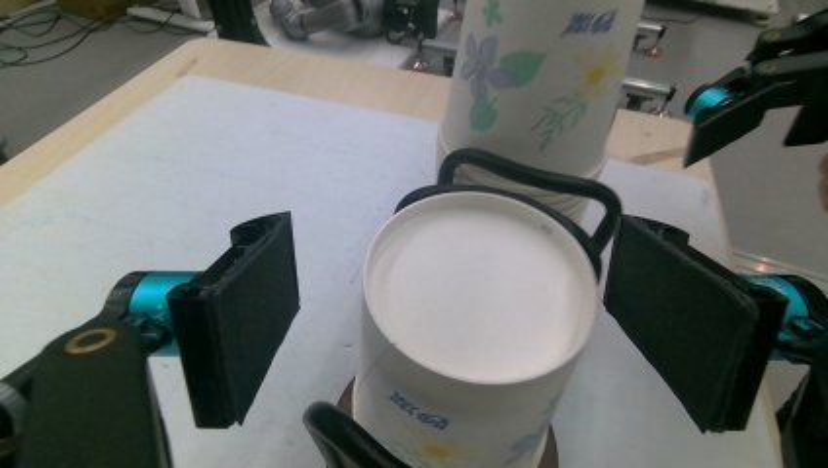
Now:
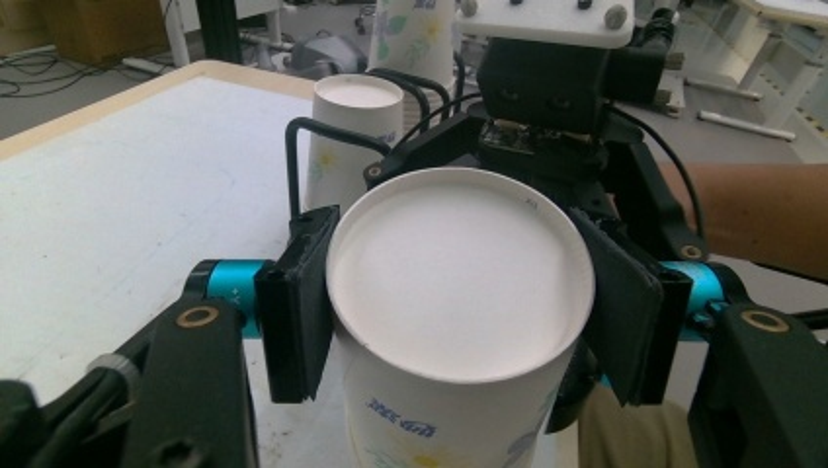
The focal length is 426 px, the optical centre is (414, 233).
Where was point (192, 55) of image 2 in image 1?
[199, 3]
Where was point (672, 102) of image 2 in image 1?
[762, 8]
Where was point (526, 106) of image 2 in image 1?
out of view
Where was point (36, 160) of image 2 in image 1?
out of view
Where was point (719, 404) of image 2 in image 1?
on the gripper
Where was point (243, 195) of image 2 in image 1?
hidden
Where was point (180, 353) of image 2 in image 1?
on the gripper
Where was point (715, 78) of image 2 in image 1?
out of view
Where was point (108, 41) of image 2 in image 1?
out of view
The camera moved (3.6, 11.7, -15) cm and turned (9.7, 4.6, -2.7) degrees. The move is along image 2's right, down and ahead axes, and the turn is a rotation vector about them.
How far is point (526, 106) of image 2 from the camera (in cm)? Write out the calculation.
Match in image 1: out of view, so can't triangulate
Depth ≈ 15.7 cm
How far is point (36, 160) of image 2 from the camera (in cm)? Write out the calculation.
Match in image 1: out of view, so can't triangulate
Depth ≈ 39.1 cm
